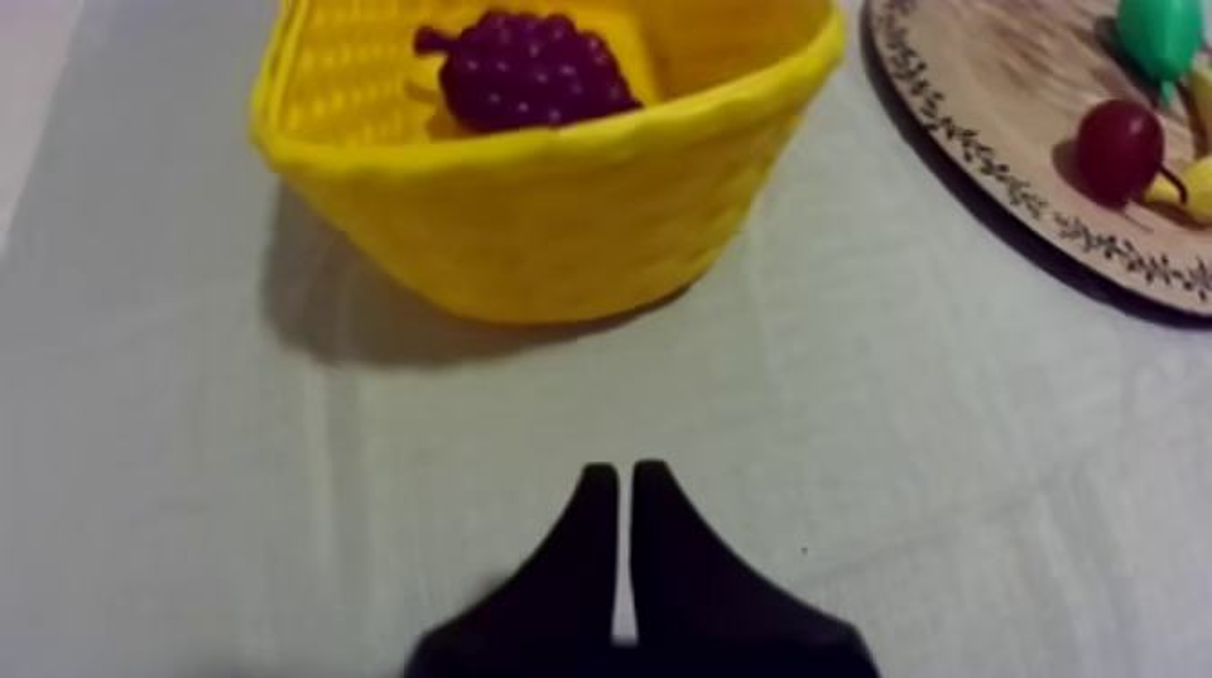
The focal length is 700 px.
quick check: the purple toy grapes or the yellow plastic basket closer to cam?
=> the yellow plastic basket
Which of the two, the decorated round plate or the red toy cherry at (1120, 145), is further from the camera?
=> the decorated round plate
